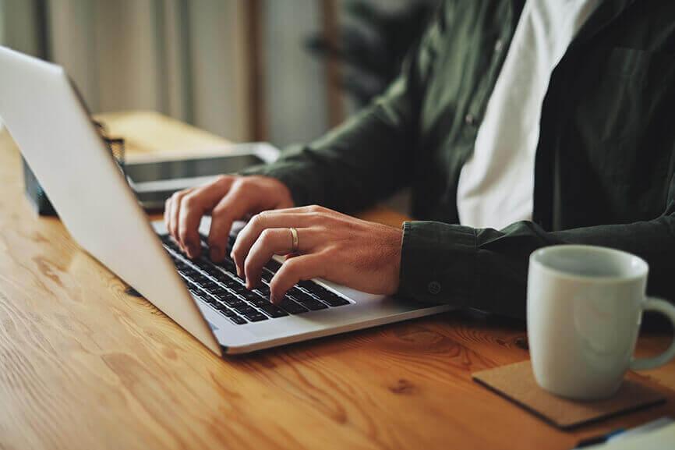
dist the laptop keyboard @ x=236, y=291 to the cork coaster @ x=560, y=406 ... 326 mm
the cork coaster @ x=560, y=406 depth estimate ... 884 mm
